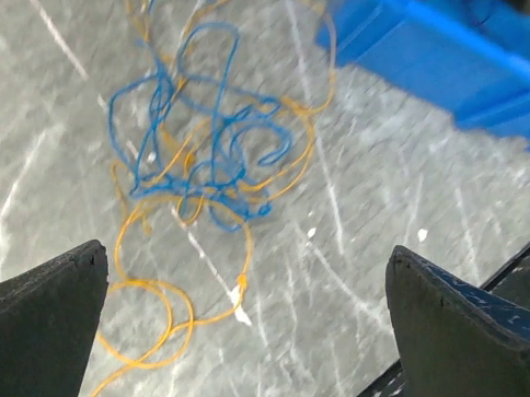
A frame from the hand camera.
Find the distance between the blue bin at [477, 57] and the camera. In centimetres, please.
33.8

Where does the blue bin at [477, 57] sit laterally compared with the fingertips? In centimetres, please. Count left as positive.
-15.6

